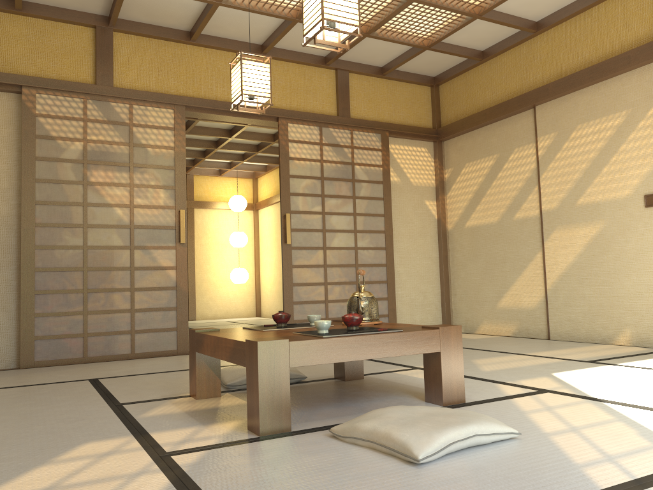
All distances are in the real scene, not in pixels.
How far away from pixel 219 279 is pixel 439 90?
6.38 meters

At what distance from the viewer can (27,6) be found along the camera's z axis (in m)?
4.68

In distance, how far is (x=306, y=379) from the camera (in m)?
3.40

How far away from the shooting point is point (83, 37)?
194 inches

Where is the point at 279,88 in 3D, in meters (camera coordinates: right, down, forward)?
(-0.48, -1.60, 5.79)

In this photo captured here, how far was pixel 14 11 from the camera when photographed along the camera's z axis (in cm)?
465

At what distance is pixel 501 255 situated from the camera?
231 inches

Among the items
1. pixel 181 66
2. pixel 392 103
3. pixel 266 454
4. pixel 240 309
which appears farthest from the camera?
pixel 240 309

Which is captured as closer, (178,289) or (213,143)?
(178,289)

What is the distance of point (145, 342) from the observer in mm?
4868

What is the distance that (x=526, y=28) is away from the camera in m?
5.29

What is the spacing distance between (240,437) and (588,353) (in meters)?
3.05

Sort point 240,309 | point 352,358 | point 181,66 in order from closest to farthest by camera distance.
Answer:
point 352,358
point 181,66
point 240,309

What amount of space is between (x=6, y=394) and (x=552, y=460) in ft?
9.61

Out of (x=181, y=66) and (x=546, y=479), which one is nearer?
(x=546, y=479)

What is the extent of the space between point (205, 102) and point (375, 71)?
2.04 metres

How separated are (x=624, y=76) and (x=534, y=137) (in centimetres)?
101

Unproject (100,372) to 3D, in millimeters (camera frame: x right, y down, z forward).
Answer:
(-1608, 905, 4023)

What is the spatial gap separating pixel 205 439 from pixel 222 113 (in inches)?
154

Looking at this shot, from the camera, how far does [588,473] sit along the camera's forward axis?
158 cm

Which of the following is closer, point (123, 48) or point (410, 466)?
point (410, 466)

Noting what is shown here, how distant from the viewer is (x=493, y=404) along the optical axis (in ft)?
8.23

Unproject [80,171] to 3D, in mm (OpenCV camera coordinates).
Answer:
(-2063, -611, 4733)
